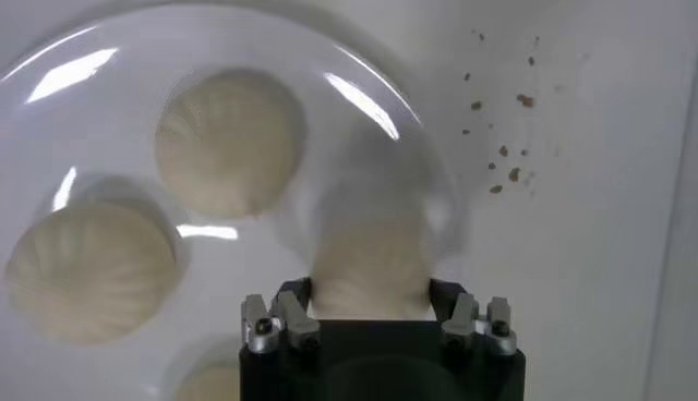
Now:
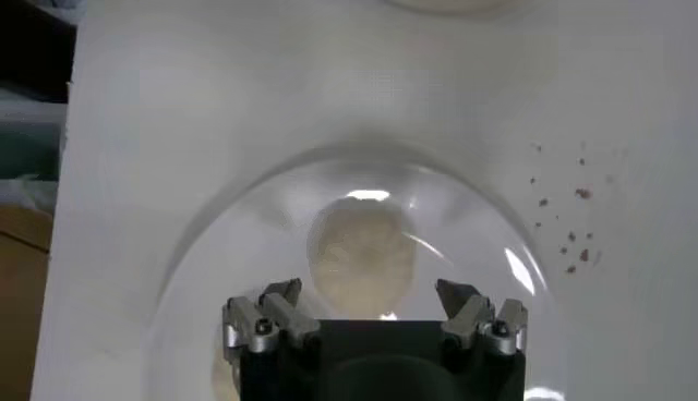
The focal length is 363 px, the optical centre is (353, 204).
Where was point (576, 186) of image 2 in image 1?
[518, 91]
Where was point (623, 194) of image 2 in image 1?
[572, 107]
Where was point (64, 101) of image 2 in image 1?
out of view
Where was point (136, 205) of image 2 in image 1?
out of view
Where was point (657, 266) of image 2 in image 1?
[593, 195]
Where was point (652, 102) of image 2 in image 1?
out of view
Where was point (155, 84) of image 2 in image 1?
out of view
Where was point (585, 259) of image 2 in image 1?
[514, 180]
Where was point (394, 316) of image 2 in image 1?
[274, 225]
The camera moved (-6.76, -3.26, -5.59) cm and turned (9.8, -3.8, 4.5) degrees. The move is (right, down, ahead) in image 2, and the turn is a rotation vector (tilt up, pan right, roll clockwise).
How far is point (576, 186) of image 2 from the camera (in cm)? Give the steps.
Same point in image 1: (518, 91)
Lens distortion: small
Corrected for the turn = (518, 91) rotated by (-9.8, 3.8, -4.5) degrees = (533, 141)
Shift in y = 141 - 186 = -45 px
Pixels from centre = 141 - 204 = -63 px
Depth = (focal length * move down - pixels from centre * move ahead) / shift = (363 * (-3.26) - (-63) * (-5.59)) / (-45) = (-1183.38 - 352.17) / (-45) = -1535.55 / (-45) = 34.1 cm
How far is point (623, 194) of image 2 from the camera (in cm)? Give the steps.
Same point in image 1: (572, 107)
Lens distortion: small
Corrected for the turn = (572, 107) rotated by (-9.8, 3.8, -4.5) degrees = (592, 151)
Shift in y = 151 - 194 = -43 px
Pixels from centre = 151 - 204 = -53 px
Depth = (focal length * move down - pixels from centre * move ahead) / shift = (363 * (-3.26) - (-53) * (-5.59)) / (-43) = (-1183.38 - 296.27) / (-43) = -1479.65 / (-43) = 34.4 cm
